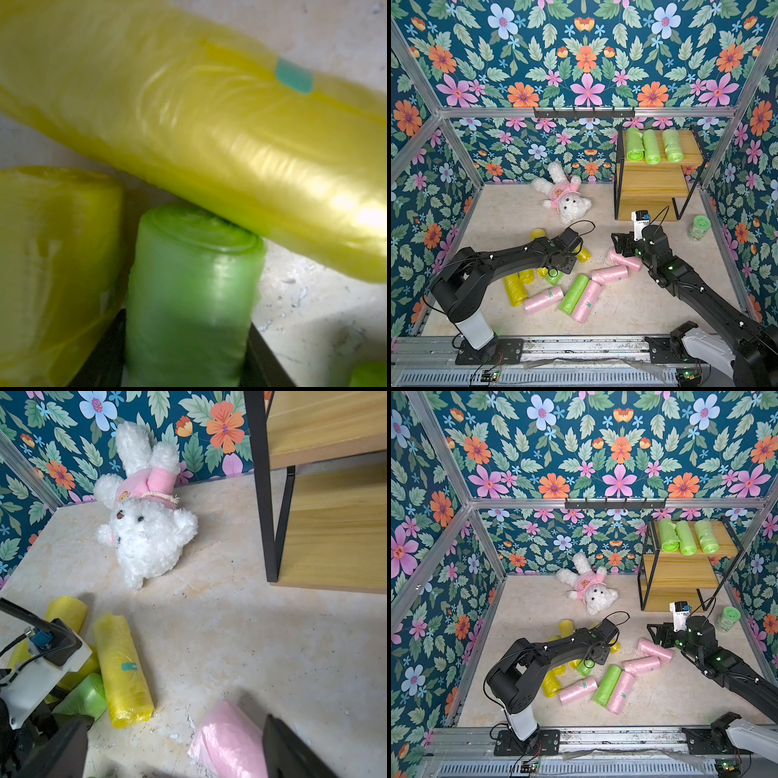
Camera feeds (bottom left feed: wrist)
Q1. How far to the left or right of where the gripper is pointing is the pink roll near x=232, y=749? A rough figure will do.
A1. 5cm right.

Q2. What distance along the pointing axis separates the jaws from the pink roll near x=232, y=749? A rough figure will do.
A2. 7cm.

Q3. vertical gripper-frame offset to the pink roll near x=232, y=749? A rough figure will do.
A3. 12cm down.

